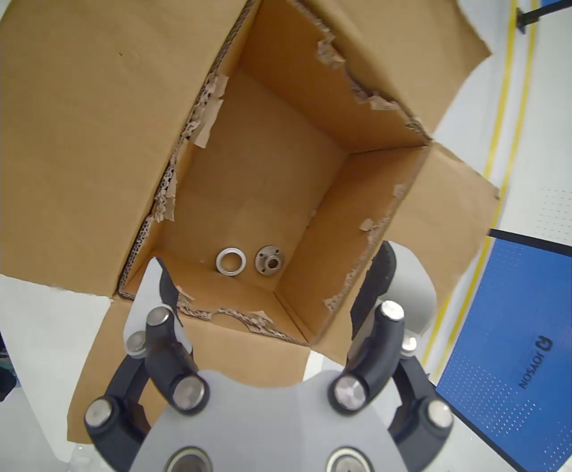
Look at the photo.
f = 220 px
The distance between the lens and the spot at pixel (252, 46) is 0.238 metres.
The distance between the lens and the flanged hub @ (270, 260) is 0.382 metres.
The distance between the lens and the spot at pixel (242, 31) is 0.179 metres.
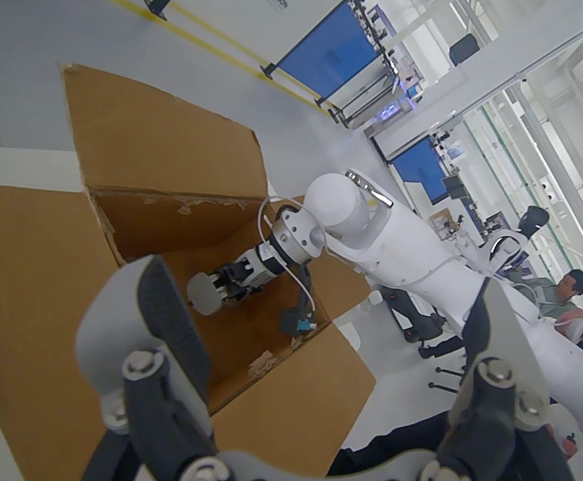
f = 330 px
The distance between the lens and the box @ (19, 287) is 0.247 metres.
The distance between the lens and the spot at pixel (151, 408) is 0.076 metres.
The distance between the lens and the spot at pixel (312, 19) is 3.325 metres.
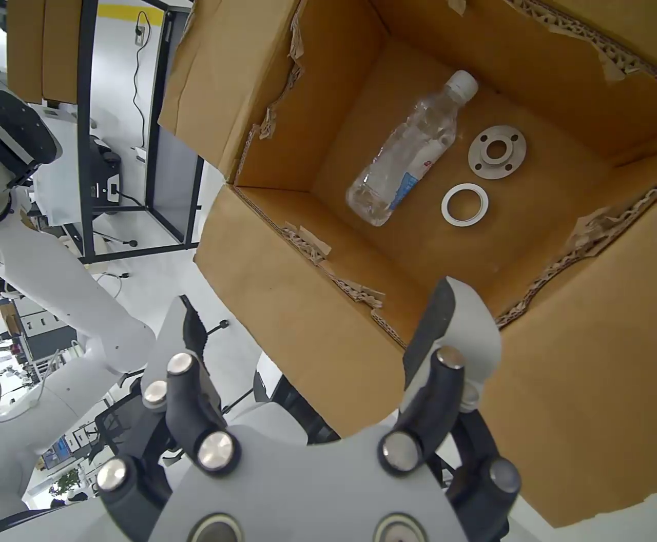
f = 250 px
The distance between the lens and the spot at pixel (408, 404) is 0.072 metres.
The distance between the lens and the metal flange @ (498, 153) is 0.266 metres.
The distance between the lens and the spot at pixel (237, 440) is 0.058 metres.
